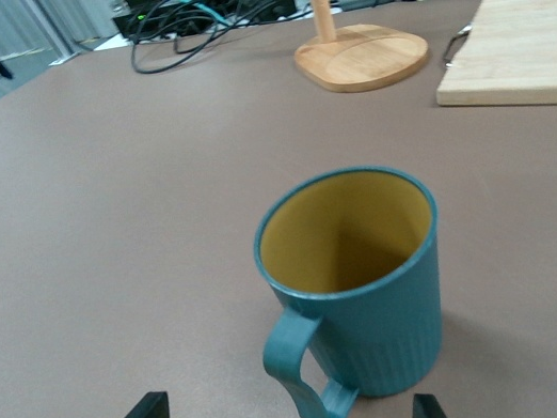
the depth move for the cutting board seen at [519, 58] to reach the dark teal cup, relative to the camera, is closer
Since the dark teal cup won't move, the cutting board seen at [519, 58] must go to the left in the image to meet it.
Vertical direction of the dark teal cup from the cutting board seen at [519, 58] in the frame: down
